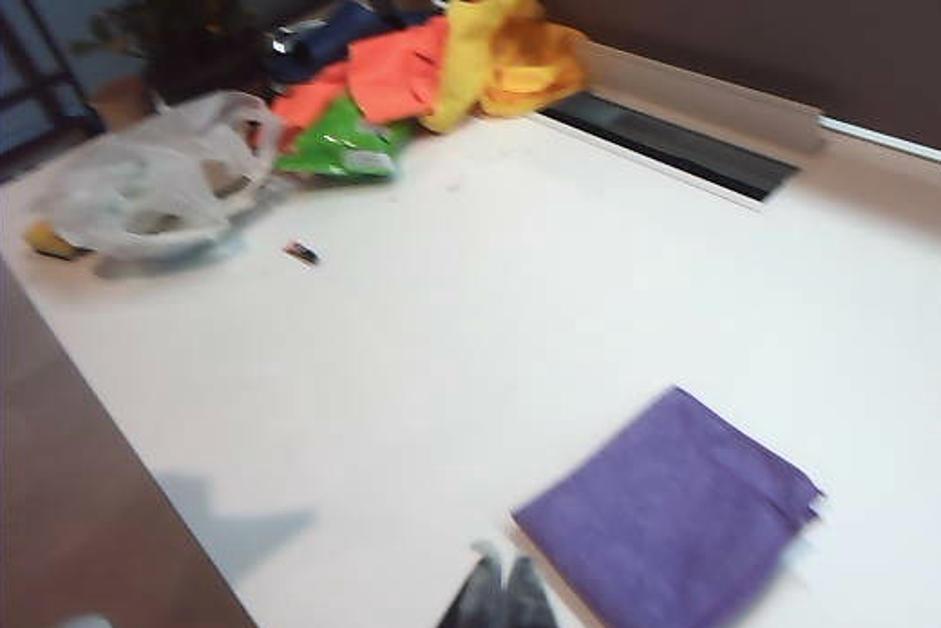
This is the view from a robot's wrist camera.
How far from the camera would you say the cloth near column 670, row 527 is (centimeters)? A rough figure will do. 55 centimeters
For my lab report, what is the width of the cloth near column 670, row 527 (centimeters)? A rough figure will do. 16 centimeters
